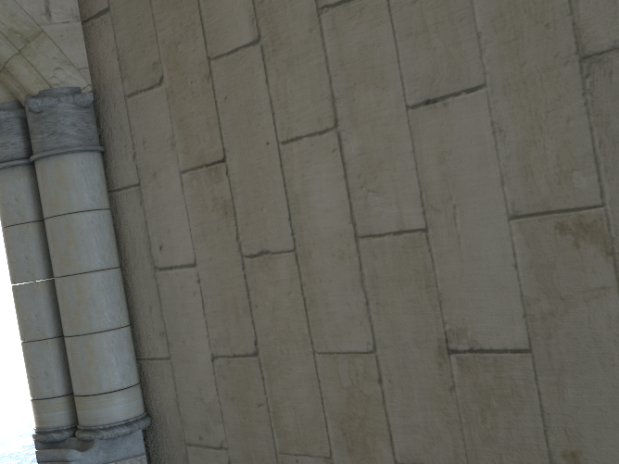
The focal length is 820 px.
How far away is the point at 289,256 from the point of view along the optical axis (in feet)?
8.67

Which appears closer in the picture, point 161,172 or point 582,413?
point 582,413

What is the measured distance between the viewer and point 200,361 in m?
3.00

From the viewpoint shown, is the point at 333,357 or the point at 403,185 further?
the point at 333,357

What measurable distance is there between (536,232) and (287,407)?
1077 millimetres

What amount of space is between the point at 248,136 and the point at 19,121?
1.05 meters

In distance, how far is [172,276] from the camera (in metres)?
3.05

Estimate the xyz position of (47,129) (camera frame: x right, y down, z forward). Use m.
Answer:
(-0.99, -0.39, 3.08)

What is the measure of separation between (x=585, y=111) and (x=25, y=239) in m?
2.15

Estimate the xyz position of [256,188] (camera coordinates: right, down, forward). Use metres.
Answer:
(-0.18, -0.14, 2.71)

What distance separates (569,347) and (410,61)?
0.86 meters

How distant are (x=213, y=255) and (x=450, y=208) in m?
0.98

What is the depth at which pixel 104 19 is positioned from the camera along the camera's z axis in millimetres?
3167

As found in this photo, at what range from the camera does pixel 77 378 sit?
3.09 meters

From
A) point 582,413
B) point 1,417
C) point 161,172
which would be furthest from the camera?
point 1,417

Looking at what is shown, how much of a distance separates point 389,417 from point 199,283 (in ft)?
2.94

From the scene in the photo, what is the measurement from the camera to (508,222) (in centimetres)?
212

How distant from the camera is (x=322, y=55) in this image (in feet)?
8.11

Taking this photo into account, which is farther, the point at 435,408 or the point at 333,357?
the point at 333,357

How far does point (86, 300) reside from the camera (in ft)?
10.1

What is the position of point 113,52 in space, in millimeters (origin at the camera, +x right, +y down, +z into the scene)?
(-756, -693, 3149)

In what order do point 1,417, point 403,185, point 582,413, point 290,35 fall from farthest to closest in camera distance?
point 1,417 → point 290,35 → point 403,185 → point 582,413

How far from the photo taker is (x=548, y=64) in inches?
79.3
